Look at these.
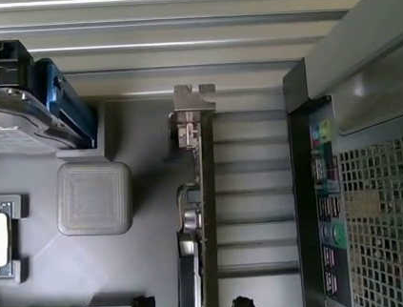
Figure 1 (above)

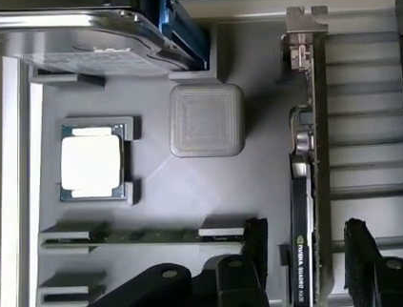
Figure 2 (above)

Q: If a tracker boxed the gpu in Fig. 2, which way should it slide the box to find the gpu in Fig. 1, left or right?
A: left
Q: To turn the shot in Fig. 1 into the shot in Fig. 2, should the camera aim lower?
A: yes
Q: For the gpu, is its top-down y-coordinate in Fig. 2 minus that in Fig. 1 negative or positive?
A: negative
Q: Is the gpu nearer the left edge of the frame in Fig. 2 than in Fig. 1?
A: no
